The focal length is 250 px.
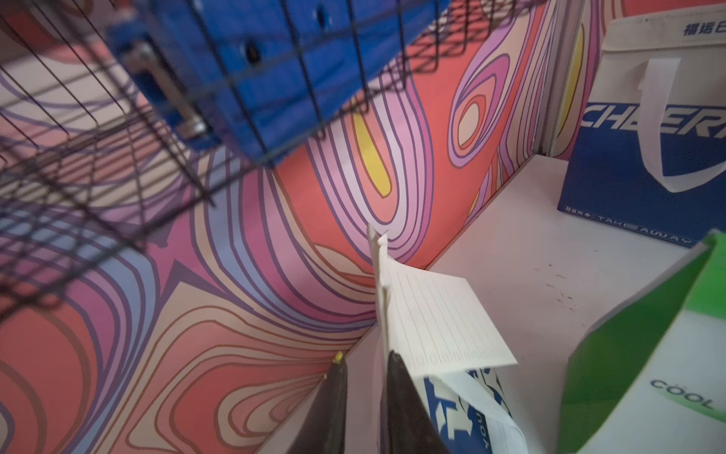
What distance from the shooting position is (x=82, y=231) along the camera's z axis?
17.9cm

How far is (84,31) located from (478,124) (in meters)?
0.47

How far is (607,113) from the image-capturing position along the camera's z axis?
348mm

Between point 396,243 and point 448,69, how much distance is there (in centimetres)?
24.5

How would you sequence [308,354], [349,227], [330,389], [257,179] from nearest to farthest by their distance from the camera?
[330,389] → [257,179] → [349,227] → [308,354]

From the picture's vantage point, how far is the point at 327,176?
0.29 meters

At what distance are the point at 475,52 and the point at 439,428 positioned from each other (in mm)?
430

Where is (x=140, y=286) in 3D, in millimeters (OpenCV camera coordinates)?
(-187, 49, 212)

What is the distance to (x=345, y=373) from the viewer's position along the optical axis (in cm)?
9.0

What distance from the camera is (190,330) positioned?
25.0 cm

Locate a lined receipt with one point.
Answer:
(439, 315)

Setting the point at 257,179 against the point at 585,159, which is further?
the point at 585,159

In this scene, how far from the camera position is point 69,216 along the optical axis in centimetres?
17.2

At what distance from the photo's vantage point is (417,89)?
0.33 m

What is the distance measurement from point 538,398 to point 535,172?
0.42 metres

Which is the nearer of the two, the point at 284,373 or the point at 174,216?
the point at 174,216

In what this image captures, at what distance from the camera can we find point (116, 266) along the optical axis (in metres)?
0.20

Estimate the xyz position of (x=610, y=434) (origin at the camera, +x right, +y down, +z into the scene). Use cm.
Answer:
(17.4, 14.0, 17.9)
